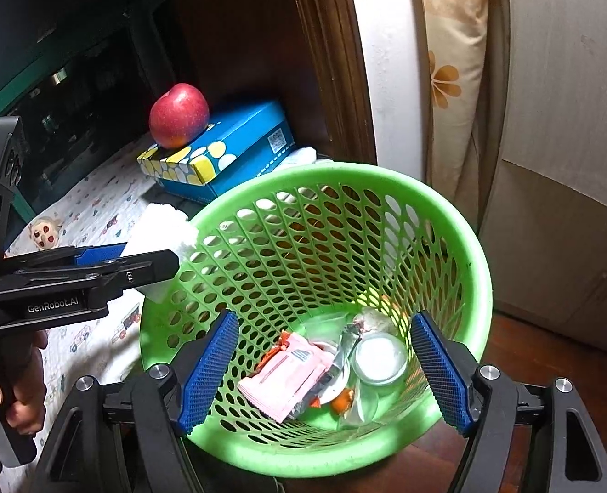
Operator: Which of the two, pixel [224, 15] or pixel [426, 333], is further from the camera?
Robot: Pixel [224, 15], I'd say.
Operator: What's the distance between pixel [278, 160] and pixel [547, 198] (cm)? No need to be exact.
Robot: Just about 49 cm.
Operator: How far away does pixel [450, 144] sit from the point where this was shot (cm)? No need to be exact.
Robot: Somewhere near 55 cm.
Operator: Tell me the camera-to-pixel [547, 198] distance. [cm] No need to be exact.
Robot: Estimated at 38 cm.
